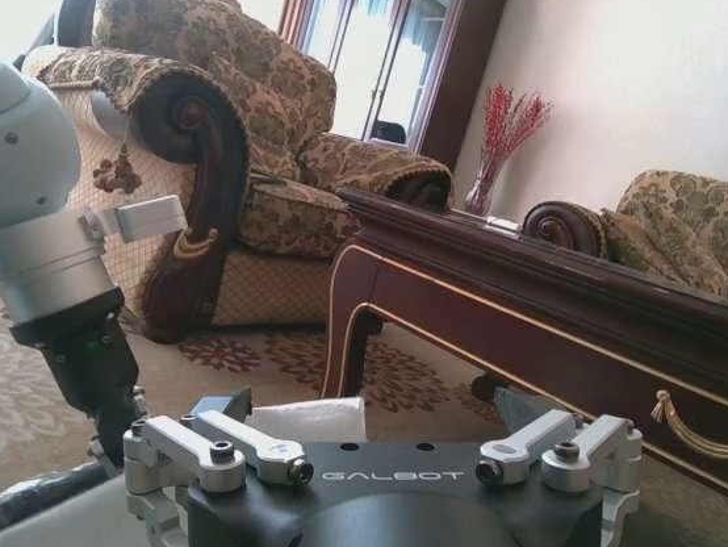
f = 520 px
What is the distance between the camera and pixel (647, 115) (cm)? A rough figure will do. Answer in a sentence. Pixel (647, 115) is at a depth of 265cm.
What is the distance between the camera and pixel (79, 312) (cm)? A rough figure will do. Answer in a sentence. Pixel (79, 312) is at a depth of 30cm.
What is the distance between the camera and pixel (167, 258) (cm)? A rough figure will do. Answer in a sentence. Pixel (167, 258) is at a depth of 123cm.
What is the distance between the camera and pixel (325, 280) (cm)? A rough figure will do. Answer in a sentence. Pixel (325, 280) is at a depth of 163cm.
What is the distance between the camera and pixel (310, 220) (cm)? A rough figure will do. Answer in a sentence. Pixel (310, 220) is at a depth of 142cm.
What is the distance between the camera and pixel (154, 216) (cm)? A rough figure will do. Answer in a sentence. Pixel (154, 216) is at a depth of 33cm.
